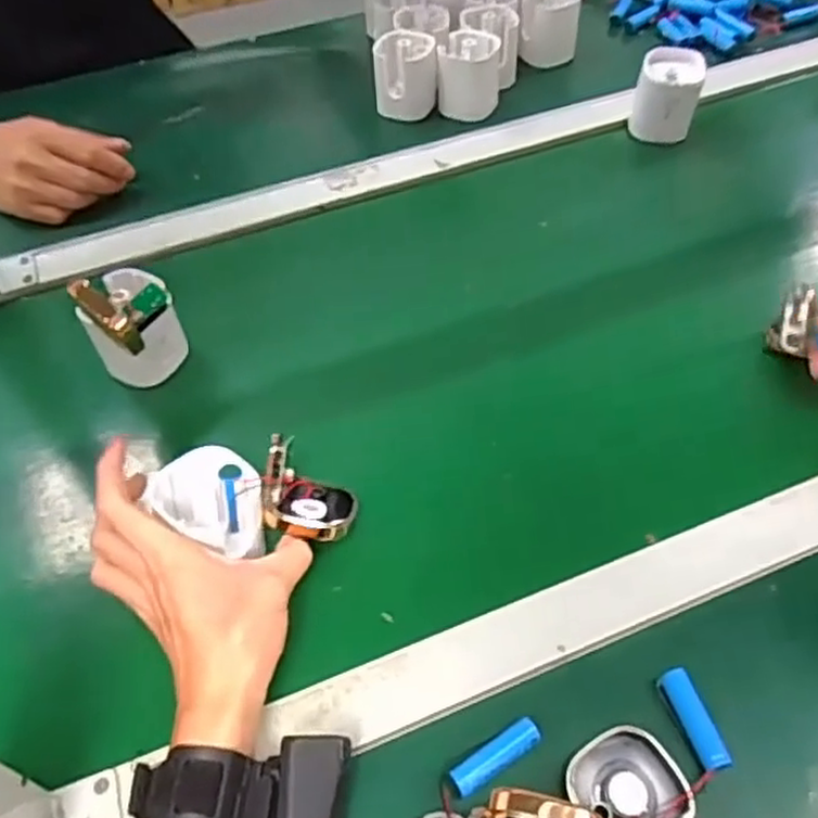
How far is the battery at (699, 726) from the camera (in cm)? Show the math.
Opposite edges: (668, 670), (721, 769)
Real size ≈ 5.8 cm
Size in pixels = sqrt((721 - 668)^2 + (769 - 670)^2) = 112 px
Focal length ≈ 770 px
Distance from the camera = focal length * real size / size in pixels = 770 * 5.8 / 112 = 39.9 cm
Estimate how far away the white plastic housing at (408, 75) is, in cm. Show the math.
Opposite edges: (404, 29), (404, 122)
Real size ≈ 9.3 cm
Size in pixels = 122 - 29 = 93 px
Distance from the camera = focal length * real size / size in pixels = 770 * 9.3 / 93 = 77.0 cm
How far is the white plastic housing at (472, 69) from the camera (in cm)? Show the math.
Opposite edges: (468, 28), (468, 122)
Real size ≈ 9.4 cm
Size in pixels = 122 - 28 = 94 px
Distance from the camera = focal length * real size / size in pixels = 770 * 9.4 / 94 = 77.0 cm
